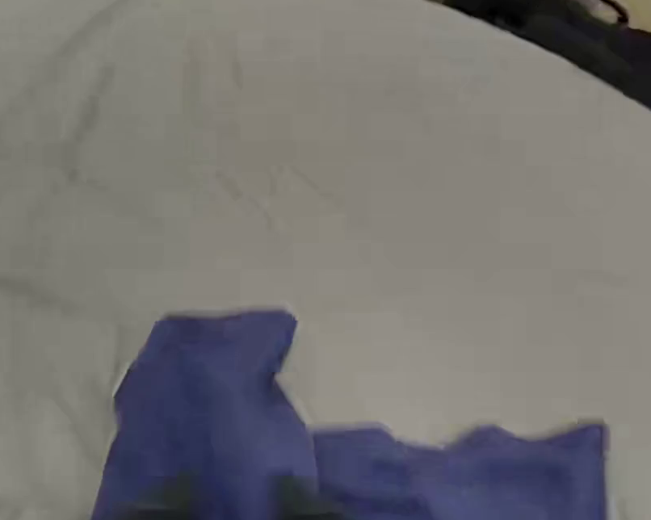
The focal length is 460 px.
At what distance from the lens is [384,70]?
0.461m

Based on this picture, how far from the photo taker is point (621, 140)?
0.607 m

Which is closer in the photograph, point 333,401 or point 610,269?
point 333,401

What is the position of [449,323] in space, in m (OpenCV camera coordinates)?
(0.080, 0.040, 0.289)

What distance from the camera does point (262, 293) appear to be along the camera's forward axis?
25.7cm

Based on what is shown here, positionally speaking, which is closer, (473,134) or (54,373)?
(54,373)

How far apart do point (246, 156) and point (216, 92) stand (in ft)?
0.261

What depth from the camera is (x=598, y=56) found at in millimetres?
781

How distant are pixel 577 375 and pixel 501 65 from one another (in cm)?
46.2

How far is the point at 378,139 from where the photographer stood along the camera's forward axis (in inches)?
14.98

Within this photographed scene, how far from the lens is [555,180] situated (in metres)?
0.447

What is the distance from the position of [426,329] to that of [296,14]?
39.9 cm

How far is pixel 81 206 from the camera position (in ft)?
0.822

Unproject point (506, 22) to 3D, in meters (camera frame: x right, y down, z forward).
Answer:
(0.508, -0.628, 1.087)

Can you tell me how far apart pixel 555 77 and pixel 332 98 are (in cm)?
47.4

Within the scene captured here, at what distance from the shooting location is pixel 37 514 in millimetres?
152

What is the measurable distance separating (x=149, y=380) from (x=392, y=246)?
0.604 ft

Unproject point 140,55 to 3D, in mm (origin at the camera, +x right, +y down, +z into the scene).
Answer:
(-158, -184, 358)

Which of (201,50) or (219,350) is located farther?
(201,50)

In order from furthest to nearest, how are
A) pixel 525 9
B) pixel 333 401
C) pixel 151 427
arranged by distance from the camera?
pixel 525 9, pixel 333 401, pixel 151 427

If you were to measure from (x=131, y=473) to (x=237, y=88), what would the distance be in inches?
12.20

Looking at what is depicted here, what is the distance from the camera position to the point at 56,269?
0.222 meters

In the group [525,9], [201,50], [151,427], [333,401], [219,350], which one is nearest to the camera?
[151,427]
